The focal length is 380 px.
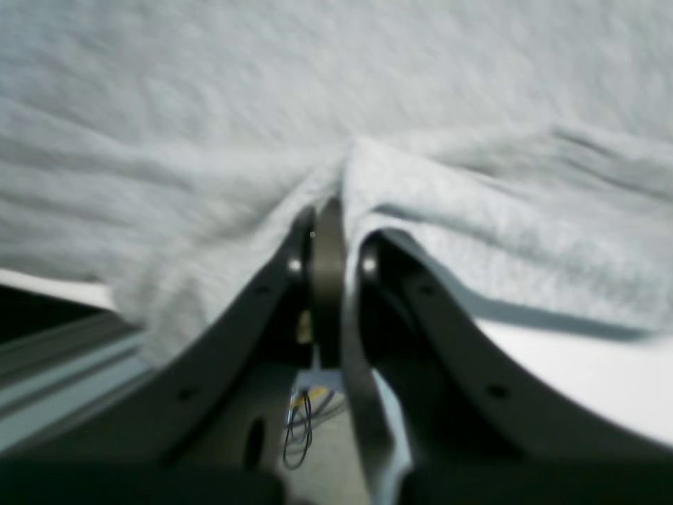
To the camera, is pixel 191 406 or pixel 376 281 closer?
pixel 191 406

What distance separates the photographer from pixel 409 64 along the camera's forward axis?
0.151m

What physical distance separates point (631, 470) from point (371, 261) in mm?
62

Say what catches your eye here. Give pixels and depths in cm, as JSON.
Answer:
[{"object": "metal rail", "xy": [2, 393], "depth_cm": 26.6}, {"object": "shirt", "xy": [247, 83], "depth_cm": 15.7}]

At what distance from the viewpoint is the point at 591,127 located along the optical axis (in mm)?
131

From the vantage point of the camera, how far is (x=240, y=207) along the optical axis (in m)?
0.152

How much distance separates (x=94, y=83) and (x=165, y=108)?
34 millimetres

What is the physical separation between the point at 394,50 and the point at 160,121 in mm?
99

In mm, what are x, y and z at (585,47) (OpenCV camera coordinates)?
(91, -74, 136)

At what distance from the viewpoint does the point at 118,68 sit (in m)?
0.163

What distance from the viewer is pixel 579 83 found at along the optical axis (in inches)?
5.43

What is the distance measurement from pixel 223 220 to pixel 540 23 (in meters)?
0.141

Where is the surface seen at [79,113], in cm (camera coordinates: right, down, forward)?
(-10.9, -5.9, 16.6)

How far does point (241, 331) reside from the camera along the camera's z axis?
0.073 metres

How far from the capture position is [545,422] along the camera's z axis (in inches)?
2.00

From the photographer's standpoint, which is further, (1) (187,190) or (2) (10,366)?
(2) (10,366)

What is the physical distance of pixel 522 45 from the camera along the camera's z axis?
0.463 ft

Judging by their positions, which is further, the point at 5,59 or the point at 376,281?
the point at 5,59
